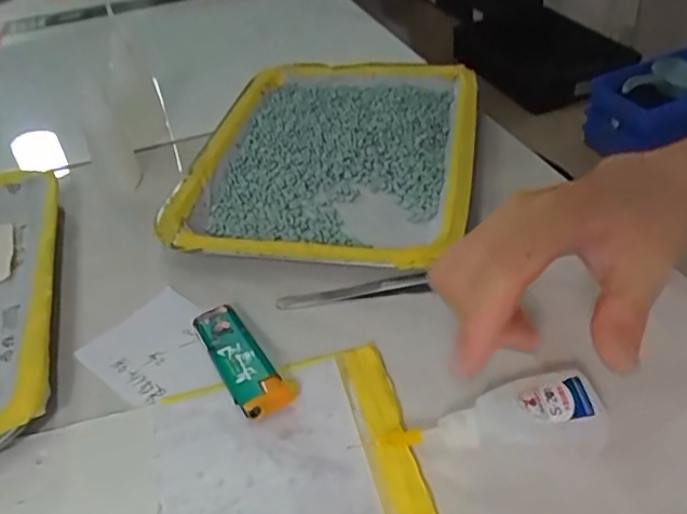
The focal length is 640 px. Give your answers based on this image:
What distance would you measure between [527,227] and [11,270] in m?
0.32

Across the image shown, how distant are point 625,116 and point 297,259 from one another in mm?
1908

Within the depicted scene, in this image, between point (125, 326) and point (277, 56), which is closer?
point (125, 326)

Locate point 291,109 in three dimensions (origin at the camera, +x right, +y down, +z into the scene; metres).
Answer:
(-0.043, -0.121, 0.522)

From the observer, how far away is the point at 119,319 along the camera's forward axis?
367 millimetres

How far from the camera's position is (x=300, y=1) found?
90.8 centimetres

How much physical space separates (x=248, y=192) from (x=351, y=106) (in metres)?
0.13

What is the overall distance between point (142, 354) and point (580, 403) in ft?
0.70

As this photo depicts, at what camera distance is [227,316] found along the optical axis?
33.2cm

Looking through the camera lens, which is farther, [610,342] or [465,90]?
[465,90]

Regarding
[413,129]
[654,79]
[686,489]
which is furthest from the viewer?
[654,79]

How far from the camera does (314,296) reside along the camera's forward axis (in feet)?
1.15

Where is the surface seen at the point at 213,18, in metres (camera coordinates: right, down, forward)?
(-0.154, -0.281, 0.749)

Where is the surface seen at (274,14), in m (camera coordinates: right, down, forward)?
(-0.091, -0.323, 0.846)

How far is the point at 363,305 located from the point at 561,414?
123mm

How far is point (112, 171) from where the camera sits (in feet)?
1.65

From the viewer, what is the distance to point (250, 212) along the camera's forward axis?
0.42 meters

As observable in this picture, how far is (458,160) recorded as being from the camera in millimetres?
426

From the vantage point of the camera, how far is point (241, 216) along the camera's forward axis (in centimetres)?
41.5

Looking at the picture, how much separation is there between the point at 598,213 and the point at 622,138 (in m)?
1.93

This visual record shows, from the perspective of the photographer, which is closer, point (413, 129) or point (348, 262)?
point (348, 262)

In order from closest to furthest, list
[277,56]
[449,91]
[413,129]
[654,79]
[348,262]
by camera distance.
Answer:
[348,262]
[413,129]
[449,91]
[277,56]
[654,79]

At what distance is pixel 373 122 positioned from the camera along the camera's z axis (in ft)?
1.61
